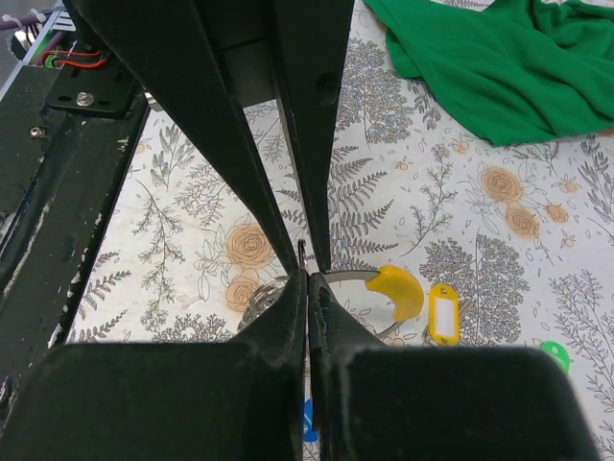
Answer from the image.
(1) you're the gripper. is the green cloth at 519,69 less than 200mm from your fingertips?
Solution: no
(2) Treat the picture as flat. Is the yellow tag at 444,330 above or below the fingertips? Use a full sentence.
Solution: The yellow tag at 444,330 appears below the fingertips in the picture.
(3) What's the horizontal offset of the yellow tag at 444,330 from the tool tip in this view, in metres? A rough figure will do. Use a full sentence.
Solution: The lateral offset of the yellow tag at 444,330 from the gripper fingertips is 0.10m to the right.
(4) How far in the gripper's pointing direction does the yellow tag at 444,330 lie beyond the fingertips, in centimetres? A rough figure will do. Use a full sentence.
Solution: For the fingertips to be even with the yellow tag at 444,330, the arm must advance 4cm.
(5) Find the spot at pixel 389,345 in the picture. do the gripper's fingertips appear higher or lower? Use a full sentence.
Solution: The gripper's fingertips are higher in the picture.
